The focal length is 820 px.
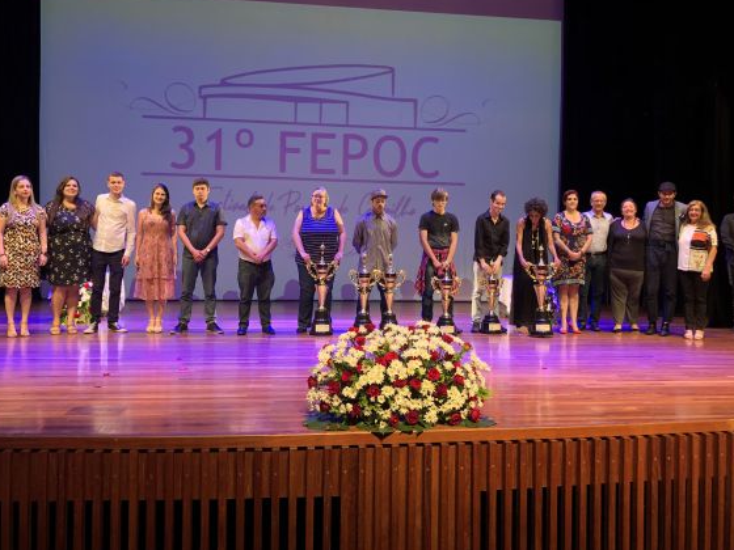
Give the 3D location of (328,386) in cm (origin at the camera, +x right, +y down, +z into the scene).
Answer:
(-16, 45, 331)

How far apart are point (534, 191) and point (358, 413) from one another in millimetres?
8789

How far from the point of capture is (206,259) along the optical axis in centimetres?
740

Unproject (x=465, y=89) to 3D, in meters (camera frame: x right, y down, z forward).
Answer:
(1.34, -2.50, 11.11)

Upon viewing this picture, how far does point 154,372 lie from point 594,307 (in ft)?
15.6

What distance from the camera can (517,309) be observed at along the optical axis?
308 inches

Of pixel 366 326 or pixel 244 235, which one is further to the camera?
pixel 244 235

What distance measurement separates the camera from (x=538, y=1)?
441 inches

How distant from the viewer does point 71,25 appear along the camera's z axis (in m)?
10.4

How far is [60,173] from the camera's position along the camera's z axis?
10.5 meters

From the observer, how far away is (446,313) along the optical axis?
7484 mm

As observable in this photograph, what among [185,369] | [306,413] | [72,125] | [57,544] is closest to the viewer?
[57,544]

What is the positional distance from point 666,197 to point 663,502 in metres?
4.97

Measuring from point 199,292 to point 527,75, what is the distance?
539 centimetres

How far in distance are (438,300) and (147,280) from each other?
577cm

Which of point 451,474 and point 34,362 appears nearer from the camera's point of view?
point 451,474

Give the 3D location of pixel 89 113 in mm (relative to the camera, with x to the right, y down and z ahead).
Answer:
(-3546, -2070, 10533)

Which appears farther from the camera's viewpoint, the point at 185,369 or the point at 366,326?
the point at 185,369

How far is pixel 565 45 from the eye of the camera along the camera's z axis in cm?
1130

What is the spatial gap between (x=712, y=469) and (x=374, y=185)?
25.9 ft

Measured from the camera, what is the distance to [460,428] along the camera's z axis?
3.24 m

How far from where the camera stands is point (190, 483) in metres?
3.05

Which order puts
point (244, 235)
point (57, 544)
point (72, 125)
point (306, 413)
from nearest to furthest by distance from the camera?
point (57, 544), point (306, 413), point (244, 235), point (72, 125)
